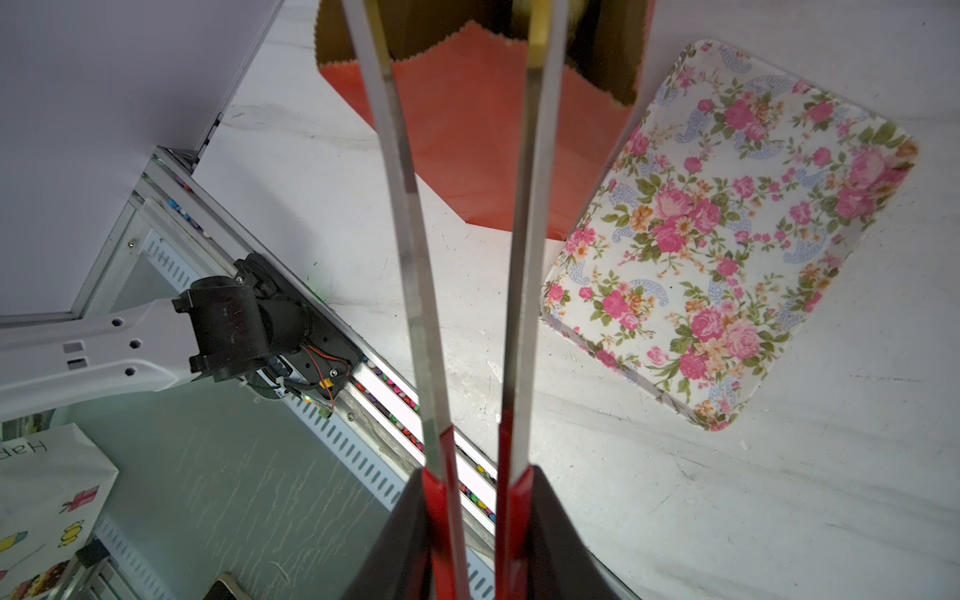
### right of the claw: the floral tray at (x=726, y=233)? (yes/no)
Yes

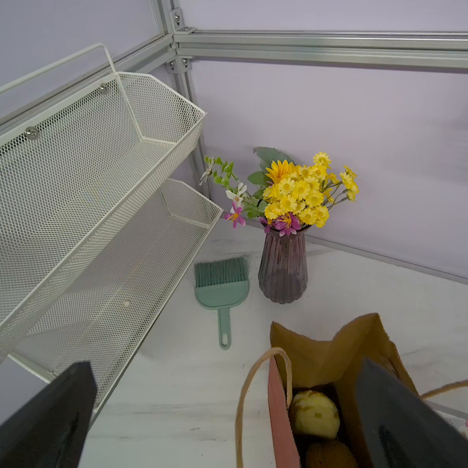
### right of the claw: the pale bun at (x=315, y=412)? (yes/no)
Yes

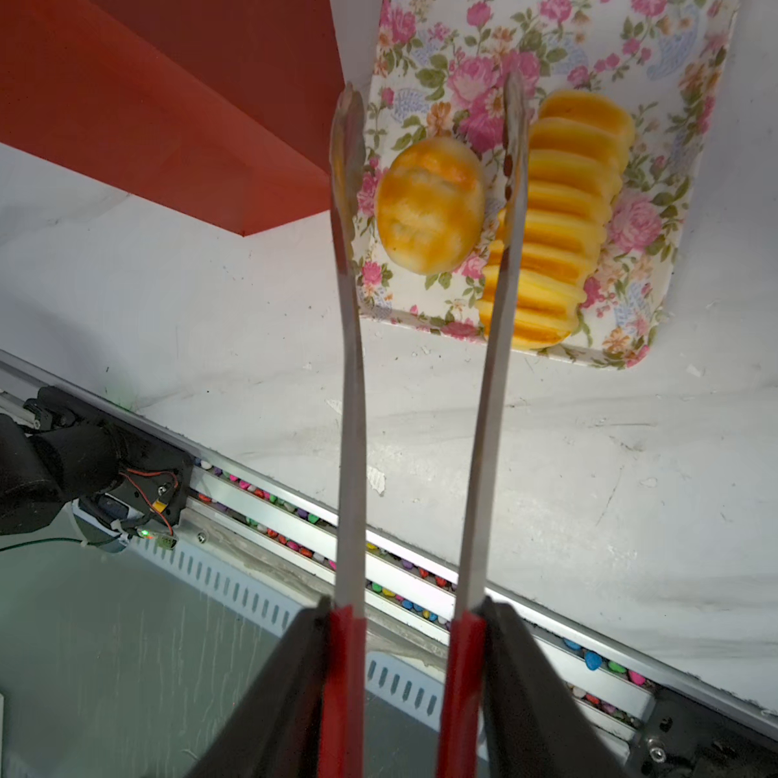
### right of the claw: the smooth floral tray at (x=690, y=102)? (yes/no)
Yes

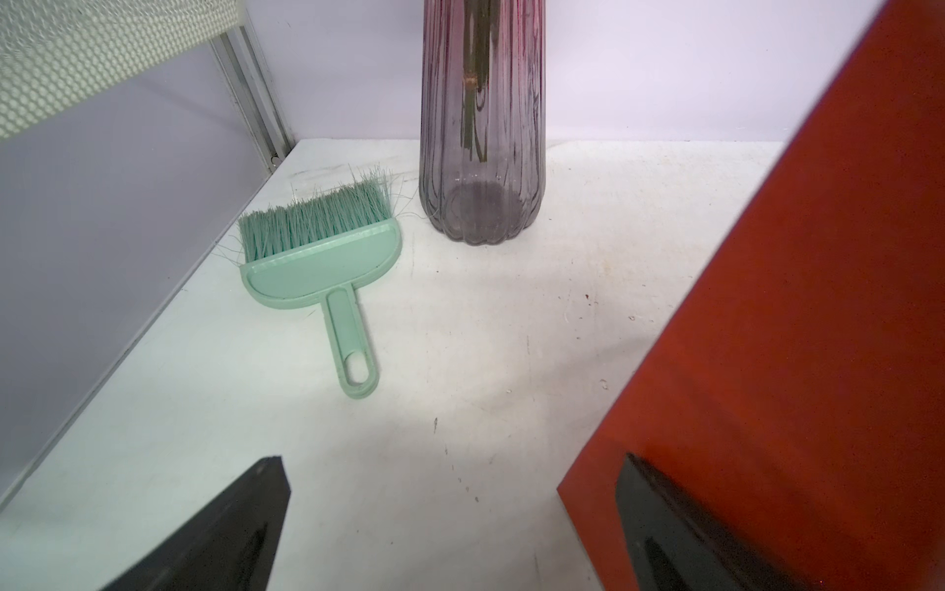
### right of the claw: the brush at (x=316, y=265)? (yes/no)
No

